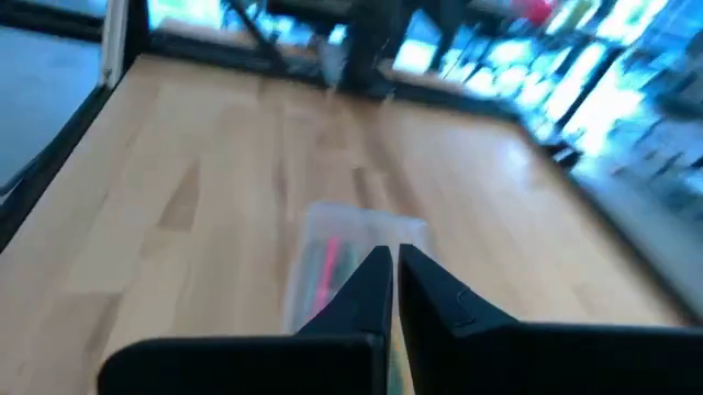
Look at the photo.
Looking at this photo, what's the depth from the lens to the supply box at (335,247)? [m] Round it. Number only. 0.38
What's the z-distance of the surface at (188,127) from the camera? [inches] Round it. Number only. 18
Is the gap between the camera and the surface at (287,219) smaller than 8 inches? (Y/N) N.
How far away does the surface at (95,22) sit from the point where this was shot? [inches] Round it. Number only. 21
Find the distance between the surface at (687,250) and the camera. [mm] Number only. 1988
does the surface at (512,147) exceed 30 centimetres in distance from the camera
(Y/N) Y.
